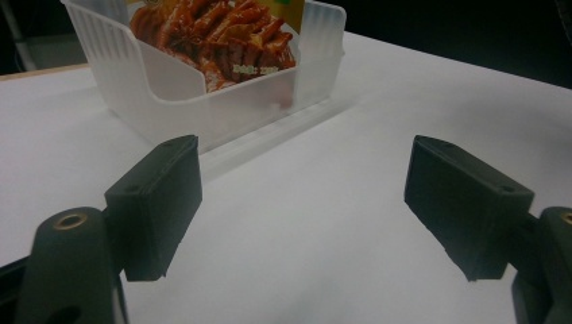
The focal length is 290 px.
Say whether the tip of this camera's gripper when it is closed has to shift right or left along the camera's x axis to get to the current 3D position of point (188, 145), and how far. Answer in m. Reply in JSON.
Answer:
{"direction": "left", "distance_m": 0.034}

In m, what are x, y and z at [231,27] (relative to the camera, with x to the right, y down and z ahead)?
(-0.049, -0.121, 0.262)

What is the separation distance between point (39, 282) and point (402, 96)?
0.41 metres

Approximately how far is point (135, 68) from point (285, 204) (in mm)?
137

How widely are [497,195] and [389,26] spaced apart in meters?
0.74

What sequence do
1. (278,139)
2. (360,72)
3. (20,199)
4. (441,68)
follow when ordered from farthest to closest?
1. (441,68)
2. (360,72)
3. (278,139)
4. (20,199)

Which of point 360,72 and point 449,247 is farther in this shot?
point 360,72

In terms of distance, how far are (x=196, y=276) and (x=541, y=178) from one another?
0.982 ft

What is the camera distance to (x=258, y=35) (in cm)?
26.9

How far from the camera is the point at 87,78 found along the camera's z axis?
342 mm

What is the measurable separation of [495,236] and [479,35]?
679 mm

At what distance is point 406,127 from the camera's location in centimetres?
31.7

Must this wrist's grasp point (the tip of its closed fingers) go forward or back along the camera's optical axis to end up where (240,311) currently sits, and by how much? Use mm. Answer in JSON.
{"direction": "forward", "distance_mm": 30}

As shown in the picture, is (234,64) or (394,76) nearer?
(234,64)

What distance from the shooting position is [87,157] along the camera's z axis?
8.70 inches

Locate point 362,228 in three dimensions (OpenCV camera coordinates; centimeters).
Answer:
(4.9, 4.3, 18.9)

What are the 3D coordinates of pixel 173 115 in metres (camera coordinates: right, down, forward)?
(-0.080, -0.033, 0.207)

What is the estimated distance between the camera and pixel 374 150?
0.887 feet

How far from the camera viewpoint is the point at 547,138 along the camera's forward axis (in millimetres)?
332

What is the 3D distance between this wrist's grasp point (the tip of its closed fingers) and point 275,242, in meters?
0.08

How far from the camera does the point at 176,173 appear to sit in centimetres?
7.9

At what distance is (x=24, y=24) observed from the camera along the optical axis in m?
1.31

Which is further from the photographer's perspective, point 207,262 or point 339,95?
point 339,95

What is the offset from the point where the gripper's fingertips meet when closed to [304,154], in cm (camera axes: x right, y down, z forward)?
(1.1, -0.2, 14.5)

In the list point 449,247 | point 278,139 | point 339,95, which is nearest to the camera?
point 449,247

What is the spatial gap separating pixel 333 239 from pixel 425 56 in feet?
1.84

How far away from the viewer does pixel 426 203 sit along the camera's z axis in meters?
0.09
